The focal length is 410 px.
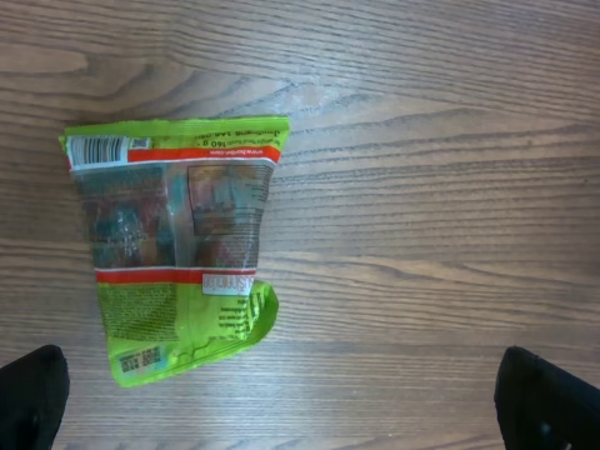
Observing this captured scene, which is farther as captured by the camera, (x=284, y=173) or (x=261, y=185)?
(x=284, y=173)

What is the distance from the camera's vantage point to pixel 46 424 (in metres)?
0.08

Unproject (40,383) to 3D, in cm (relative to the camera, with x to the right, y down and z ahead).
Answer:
(-5.5, 3.3, 8.2)

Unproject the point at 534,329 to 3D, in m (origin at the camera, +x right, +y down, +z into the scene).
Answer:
(0.207, 0.093, 0.370)

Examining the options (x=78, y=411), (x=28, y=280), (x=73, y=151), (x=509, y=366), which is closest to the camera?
(x=509, y=366)

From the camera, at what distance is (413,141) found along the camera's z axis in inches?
12.03

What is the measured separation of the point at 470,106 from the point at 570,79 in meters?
0.09

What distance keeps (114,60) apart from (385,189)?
206mm

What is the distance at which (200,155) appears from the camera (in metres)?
0.24

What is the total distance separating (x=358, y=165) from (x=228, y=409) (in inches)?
8.58

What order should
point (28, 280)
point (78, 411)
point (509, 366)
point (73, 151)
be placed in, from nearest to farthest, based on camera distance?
point (509, 366) → point (73, 151) → point (28, 280) → point (78, 411)

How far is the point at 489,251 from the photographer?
34.1 centimetres

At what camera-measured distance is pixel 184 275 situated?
244 mm

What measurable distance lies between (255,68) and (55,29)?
0.411 ft

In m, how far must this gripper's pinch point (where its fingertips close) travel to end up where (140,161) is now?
0.18

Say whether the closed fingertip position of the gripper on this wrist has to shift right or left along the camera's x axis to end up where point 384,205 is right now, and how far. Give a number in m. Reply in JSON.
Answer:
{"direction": "right", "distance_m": 0.070}

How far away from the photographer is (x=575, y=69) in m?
0.32

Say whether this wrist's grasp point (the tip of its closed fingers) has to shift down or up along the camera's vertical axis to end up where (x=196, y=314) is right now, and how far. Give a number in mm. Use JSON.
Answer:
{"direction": "down", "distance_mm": 20}

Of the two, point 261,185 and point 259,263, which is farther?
point 259,263

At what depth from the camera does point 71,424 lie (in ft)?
0.98

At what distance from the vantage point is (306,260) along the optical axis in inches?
12.15

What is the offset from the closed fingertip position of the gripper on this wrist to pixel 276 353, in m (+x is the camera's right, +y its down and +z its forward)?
(-0.012, 0.068, 0.226)

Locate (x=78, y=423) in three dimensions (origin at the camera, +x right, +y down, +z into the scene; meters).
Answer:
(-0.170, 0.152, 0.299)

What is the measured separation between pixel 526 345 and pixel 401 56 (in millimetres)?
274

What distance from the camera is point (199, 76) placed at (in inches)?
10.37

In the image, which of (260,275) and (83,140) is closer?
(83,140)

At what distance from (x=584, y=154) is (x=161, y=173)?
0.33 metres
